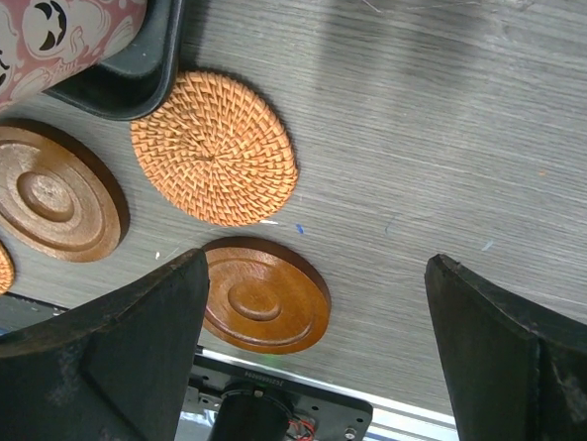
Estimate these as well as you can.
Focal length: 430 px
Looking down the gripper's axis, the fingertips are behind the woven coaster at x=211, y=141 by 4 inches.
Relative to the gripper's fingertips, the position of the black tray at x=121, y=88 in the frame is higher.
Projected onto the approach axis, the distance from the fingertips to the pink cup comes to 2 inches.
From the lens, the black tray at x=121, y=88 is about 9 inches away.
